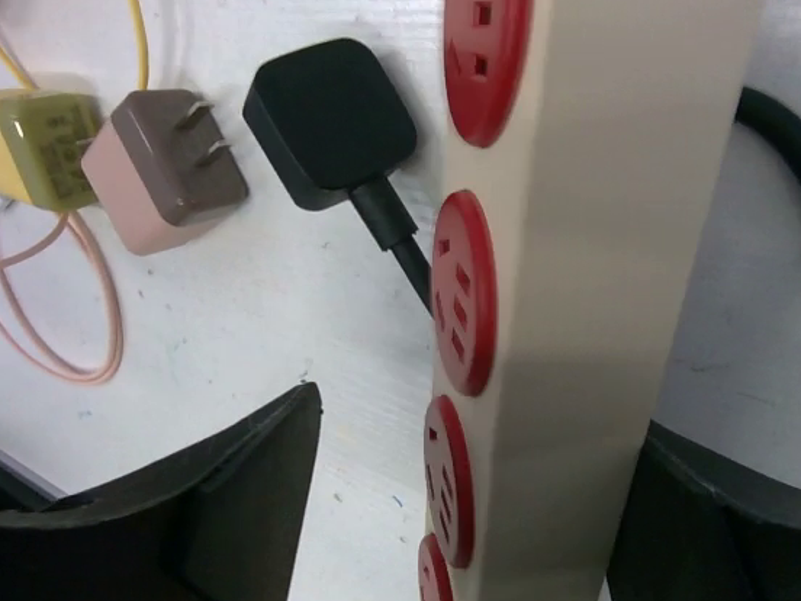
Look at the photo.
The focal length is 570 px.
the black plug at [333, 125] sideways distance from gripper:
left by 2.8 cm
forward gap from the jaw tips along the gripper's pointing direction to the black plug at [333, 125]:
4.6 cm
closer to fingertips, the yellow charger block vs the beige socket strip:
the beige socket strip
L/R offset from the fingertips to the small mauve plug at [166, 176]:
left by 8.8 cm
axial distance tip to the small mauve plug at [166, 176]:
6.7 cm
